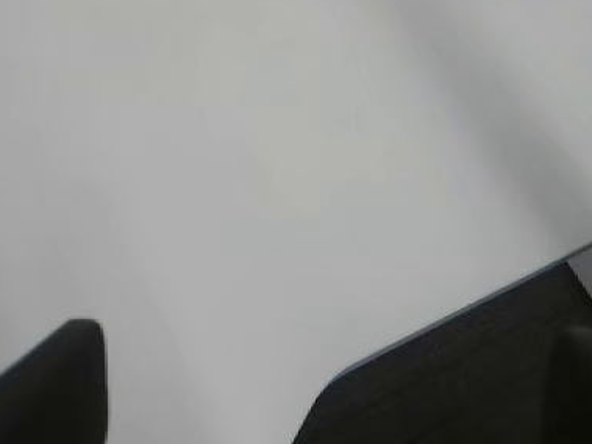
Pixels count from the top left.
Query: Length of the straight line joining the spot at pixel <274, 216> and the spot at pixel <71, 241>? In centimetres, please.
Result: 8.9cm
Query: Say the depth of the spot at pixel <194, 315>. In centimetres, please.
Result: 32.8cm
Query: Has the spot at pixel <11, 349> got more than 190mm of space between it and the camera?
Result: yep
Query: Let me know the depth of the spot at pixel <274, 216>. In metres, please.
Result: 0.353m
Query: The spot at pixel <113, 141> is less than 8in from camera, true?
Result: nope
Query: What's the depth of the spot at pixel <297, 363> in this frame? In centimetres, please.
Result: 32.3cm
